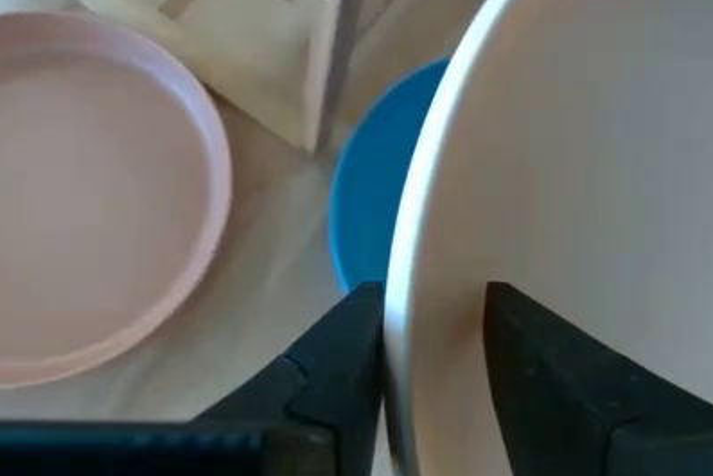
Where's the round peach plate at pixel (20, 155) relative to the claw, left or right?
Left.
Going 7.5 cm along the direction the fingers point: short of the round peach plate at pixel (20, 155) still?
Yes.
